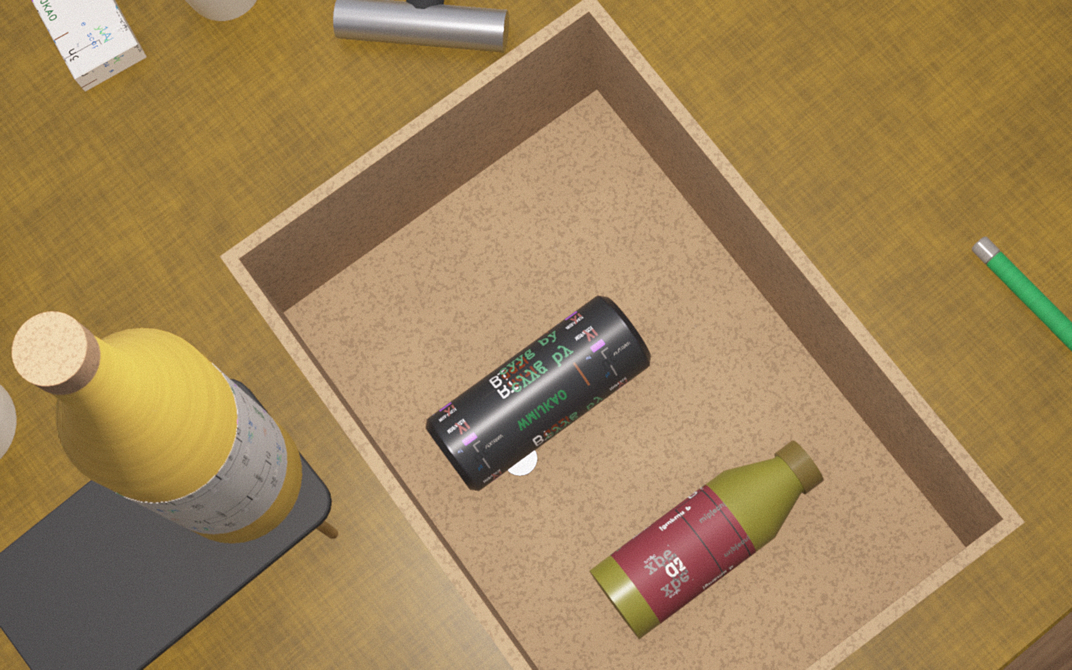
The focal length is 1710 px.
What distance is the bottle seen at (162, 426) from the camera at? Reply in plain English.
From where the picture was taken, the bottle seen at (162, 426) is about 75.1 centimeters away.
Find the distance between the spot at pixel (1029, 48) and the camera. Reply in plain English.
Seen from the camera, the spot at pixel (1029, 48) lies at a depth of 108.5 centimeters.
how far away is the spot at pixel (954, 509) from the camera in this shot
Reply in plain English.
Along the camera's viewing axis, the spot at pixel (954, 509) is 97.5 centimeters out.
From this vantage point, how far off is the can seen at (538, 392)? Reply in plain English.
The distance between the lens and the can seen at (538, 392) is 99.7 centimeters.
